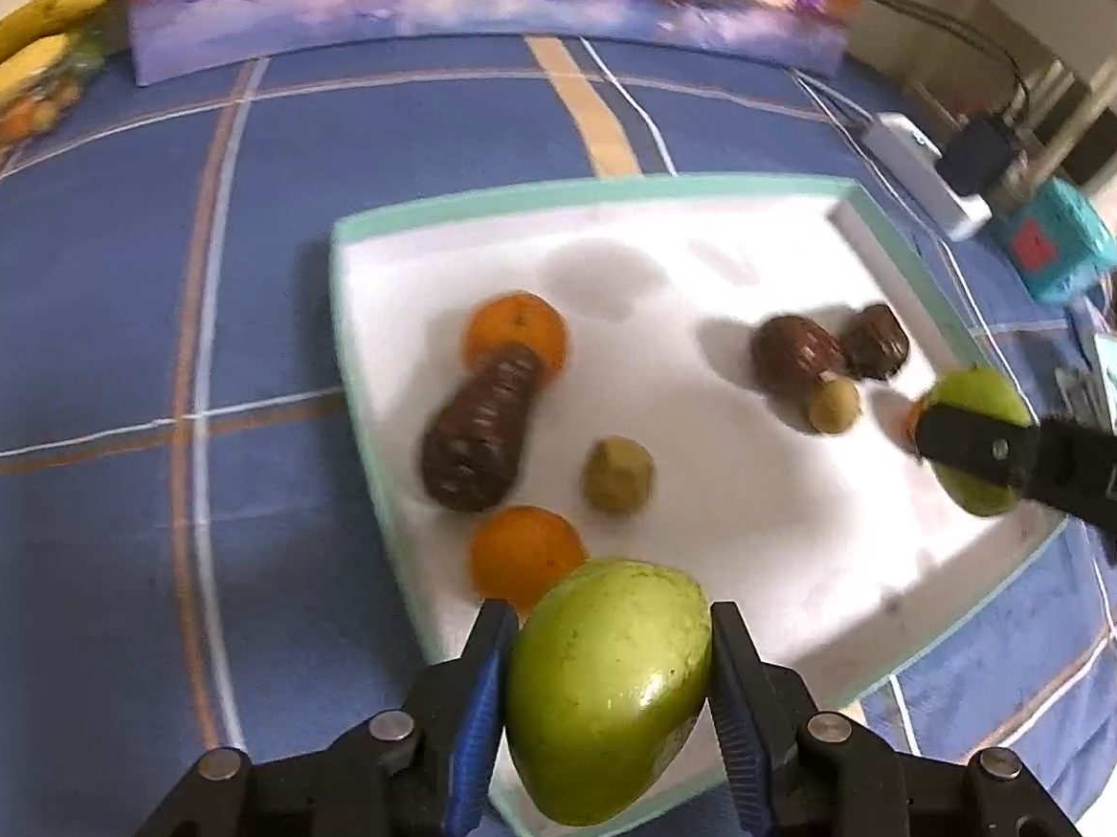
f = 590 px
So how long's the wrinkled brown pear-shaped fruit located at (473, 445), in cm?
4.9 centimetres

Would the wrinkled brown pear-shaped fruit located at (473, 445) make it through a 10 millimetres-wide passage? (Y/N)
N

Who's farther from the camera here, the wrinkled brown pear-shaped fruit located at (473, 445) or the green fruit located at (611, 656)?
The wrinkled brown pear-shaped fruit

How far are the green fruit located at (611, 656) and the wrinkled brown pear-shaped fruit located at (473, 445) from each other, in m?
0.094 metres

